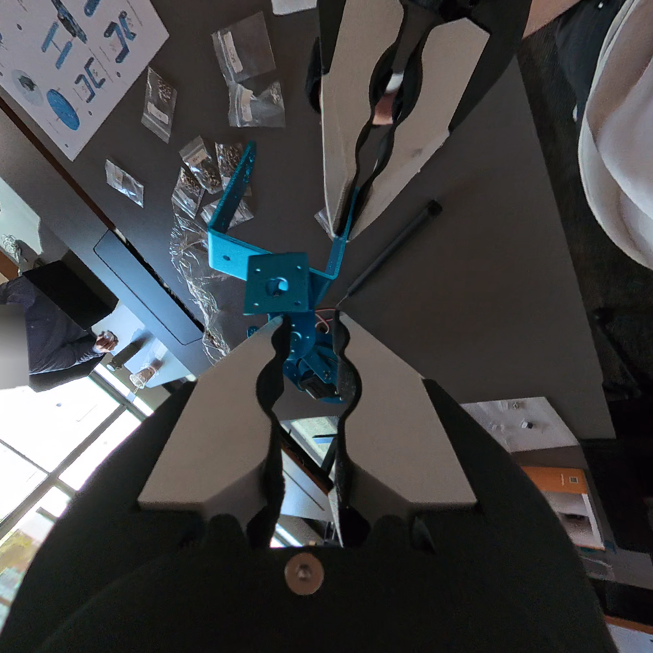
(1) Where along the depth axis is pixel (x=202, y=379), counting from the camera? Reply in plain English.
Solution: It's about 93 mm away.
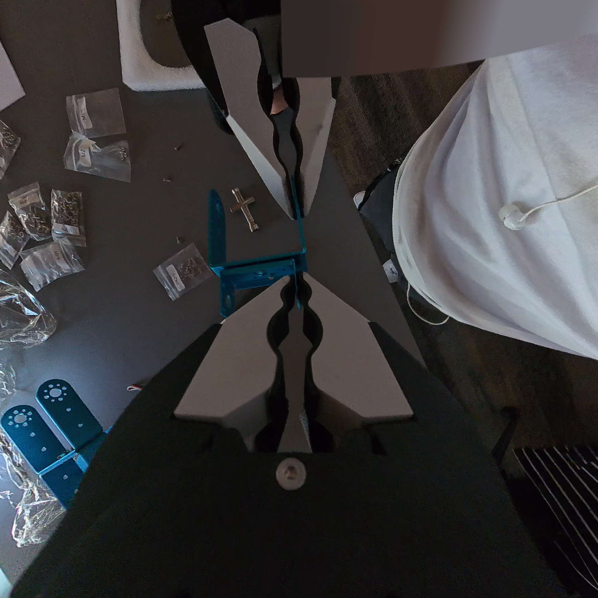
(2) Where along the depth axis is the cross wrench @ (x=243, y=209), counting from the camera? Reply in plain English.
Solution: It's about 252 mm away.
